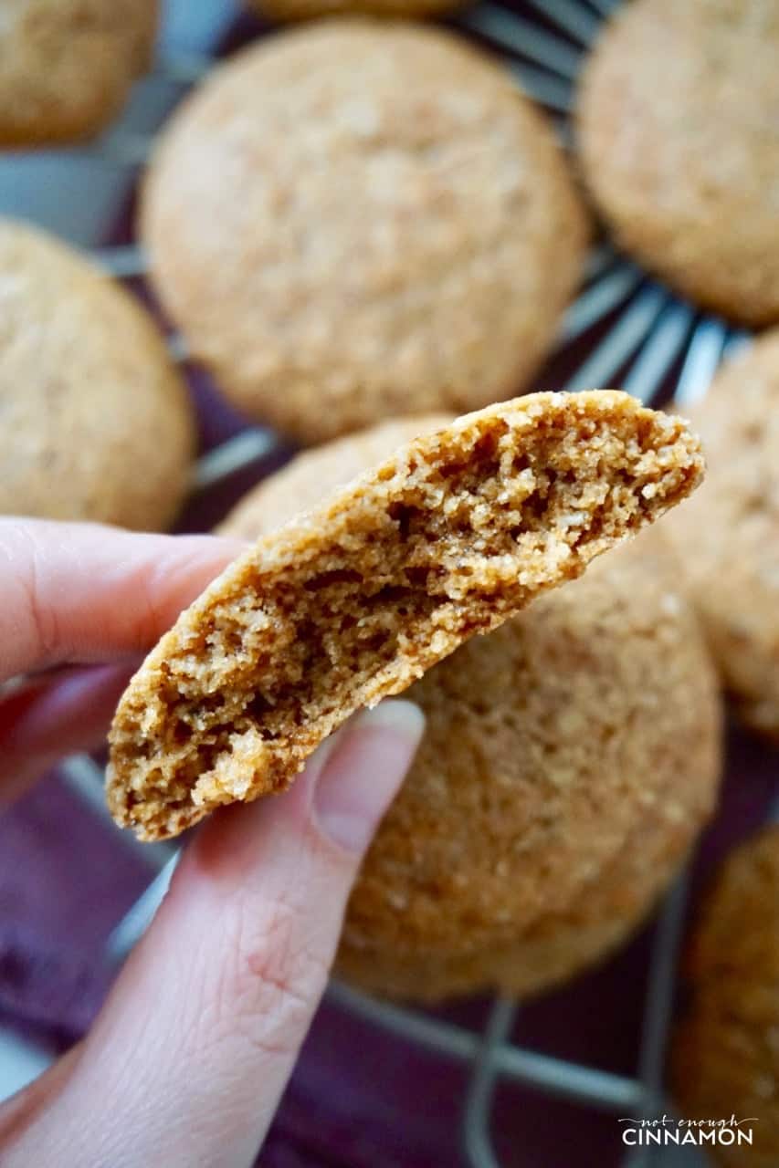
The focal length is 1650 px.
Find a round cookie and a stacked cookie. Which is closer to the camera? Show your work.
Round cookie: at (530, 770), depth ≈ 19.4 cm
Stacked cookie: at (362, 226), depth ≈ 25.4 cm
Comparison: 19.4 < 25.4
Closer to the camera: round cookie
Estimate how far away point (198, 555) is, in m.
0.181
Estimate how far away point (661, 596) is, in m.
0.206
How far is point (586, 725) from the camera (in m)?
0.195
